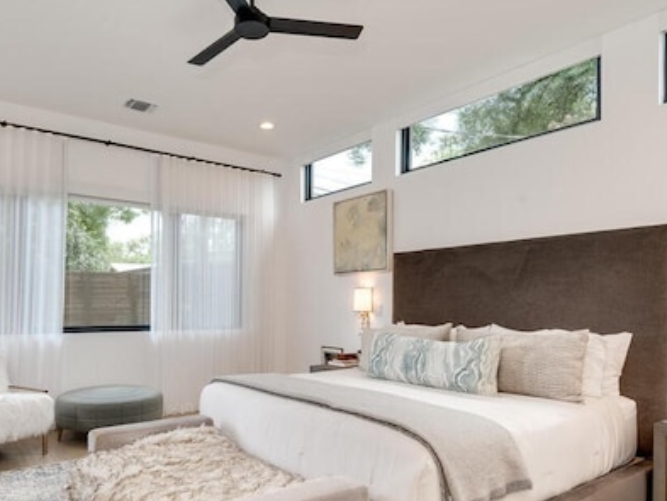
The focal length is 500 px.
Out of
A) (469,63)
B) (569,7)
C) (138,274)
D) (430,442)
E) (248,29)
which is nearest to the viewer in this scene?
(430,442)

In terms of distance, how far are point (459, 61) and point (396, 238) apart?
158cm

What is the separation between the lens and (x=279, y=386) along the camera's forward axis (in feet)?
9.25

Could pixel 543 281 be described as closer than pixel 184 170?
Yes

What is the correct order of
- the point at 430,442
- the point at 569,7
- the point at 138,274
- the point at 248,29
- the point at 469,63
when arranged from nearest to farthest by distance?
the point at 430,442
the point at 248,29
the point at 569,7
the point at 469,63
the point at 138,274

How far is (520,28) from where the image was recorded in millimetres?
3488

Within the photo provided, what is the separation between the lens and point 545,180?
3845 millimetres

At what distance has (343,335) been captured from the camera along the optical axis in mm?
5307

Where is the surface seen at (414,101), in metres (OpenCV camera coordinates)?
(0.68, -1.27, 4.60)

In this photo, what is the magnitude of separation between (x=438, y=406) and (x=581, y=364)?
0.97 metres

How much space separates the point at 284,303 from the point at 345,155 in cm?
188

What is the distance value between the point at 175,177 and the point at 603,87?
3751 mm

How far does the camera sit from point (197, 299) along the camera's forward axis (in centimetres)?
526

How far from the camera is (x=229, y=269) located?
5.57 meters

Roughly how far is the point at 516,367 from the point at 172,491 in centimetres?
209

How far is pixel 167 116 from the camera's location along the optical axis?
4.70 metres

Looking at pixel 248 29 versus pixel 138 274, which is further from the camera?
pixel 138 274

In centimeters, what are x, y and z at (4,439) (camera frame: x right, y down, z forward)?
(-234, 134, 323)

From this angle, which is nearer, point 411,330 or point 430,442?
point 430,442

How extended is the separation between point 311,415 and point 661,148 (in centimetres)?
266

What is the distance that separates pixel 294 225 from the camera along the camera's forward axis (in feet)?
19.9

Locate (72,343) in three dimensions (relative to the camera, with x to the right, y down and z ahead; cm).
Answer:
(-248, 89, 447)

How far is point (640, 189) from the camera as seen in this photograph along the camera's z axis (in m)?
3.40
